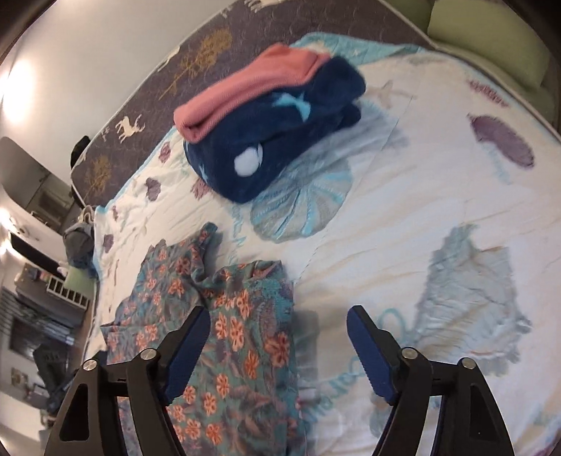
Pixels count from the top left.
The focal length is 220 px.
Prompt: Please identify which of the surface at [286, 260] and the surface at [273, 388] is nearest the camera.
Response: The surface at [273, 388]

Prompt: depth of the surface at [338, 391]
No need to be exact. Say it as you would aloud.
Response: Ten centimetres

Prompt: What's the camera depth reading for the surface at [395, 294]? No need to be exact. Say it as you would aloud.
Response: Eleven centimetres

Prompt: How far off is the surface at [307, 383] from whoever took this picture? No need to be exact. Say it as you would aloud.
Response: Eleven centimetres

Prompt: Range to the surface at [285, 396]? No need to be exact. Say it as you would aloud.
Response: Ten centimetres

Prompt: What is the distance between the camera and the surface at [236, 422]? No need to be exact. Say it as you would aloud.
Response: Ten centimetres

